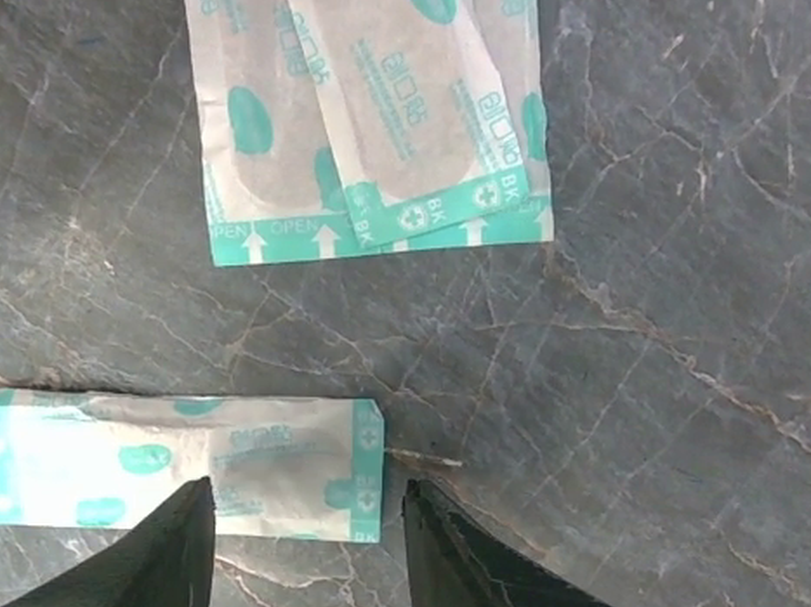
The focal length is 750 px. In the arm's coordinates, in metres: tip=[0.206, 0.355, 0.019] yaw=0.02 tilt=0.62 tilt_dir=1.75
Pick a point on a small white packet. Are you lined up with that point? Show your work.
Small white packet: at (87, 455)
Going straight down, the gripper lands at: (312, 478)
Offset right in the image ≈ -0.048 m
Offset up in the image ≈ 0.004 m
Image right, in the arm's axes = (cos(yaw), sin(yaw)) = (cos(0.02), sin(0.02)) = (1.000, 0.020)
Image up, in the arm's axes = (-sin(yaw), cos(yaw)) = (-0.020, 1.000)
Move = offset right × image right + offset up × image up = -0.048 × (1.000, 0.020) + 0.004 × (-0.020, 1.000) = (-0.048, 0.003) m
Goal = tip + move = (0.206, 0.355) + (-0.048, 0.003) = (0.158, 0.358) m
Distance to move = √((-0.048)² + 0.003²) = 0.048 m
Lined up (within 0.02 m)? 0.048 ≥ 0.02, so no
